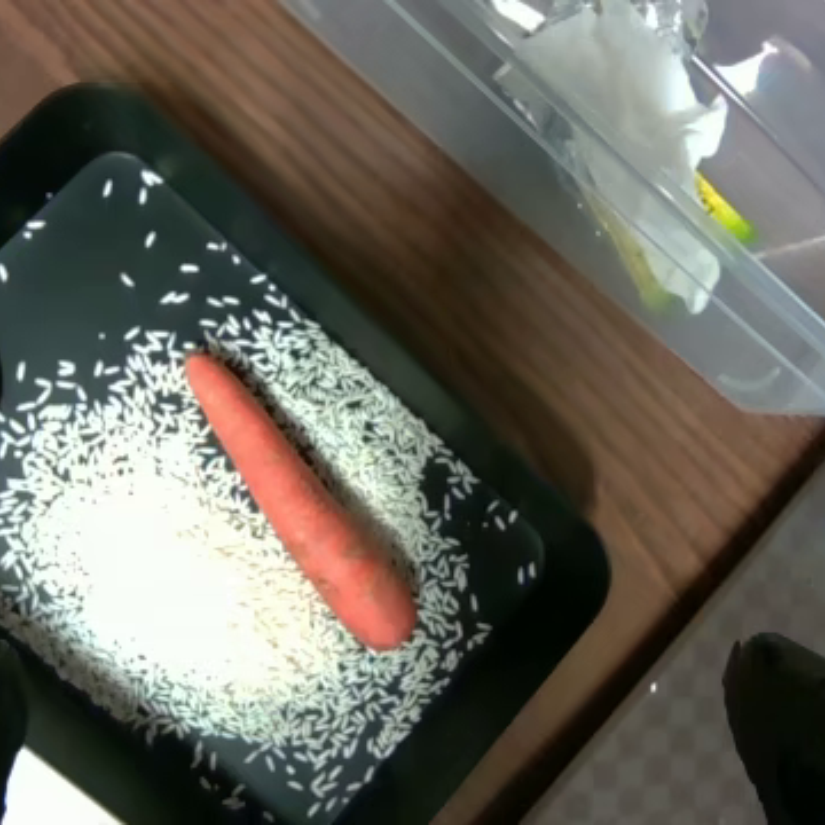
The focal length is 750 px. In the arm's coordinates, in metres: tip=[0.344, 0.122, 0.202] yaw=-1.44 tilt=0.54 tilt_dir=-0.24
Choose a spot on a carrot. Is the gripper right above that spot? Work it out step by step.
Carrot: pixel (340, 558)
Where the gripper would land: (266, 522)
Error right in the picture ≈ 0.027 m
Error up in the picture ≈ -0.012 m
Picture right, in the arm's axes = (cos(yaw), sin(yaw)) = (cos(-1.44), sin(-1.44)) = (0.130, -0.991)
Picture up, in the arm's axes = (-sin(yaw), cos(yaw)) = (0.991, 0.130)
Move = error right × picture right + error up × picture up = 0.027 × (0.130, -0.991) + (-0.012) × (0.991, 0.130) = (-0.008, -0.028) m
Goal = tip + move = (0.344, 0.122) + (-0.008, -0.028) = (0.336, 0.094) m
Length of the move = √((-0.008)² + (-0.028)²) = 0.029 m
Lined up (within 0.02 m)? 0.029 ≥ 0.02, so no
